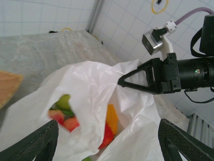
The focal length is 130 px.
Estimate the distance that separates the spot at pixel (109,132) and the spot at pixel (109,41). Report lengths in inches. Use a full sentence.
The real-world distance between the spot at pixel (109,132) and the spot at pixel (109,41) is approximately 23 in.
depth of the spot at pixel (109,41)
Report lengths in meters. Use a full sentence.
The estimated depth of the spot at pixel (109,41) from the camera is 0.78 m.
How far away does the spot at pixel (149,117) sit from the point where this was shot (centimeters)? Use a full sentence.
The z-distance from the camera to the spot at pixel (149,117) is 24 cm.
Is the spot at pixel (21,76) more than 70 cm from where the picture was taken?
no
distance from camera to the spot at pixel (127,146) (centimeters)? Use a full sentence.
Relative to the camera, the spot at pixel (127,146) sits at a depth of 21 cm.
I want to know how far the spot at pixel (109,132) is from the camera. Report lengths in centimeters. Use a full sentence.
Looking through the camera, the spot at pixel (109,132) is about 32 cm away.
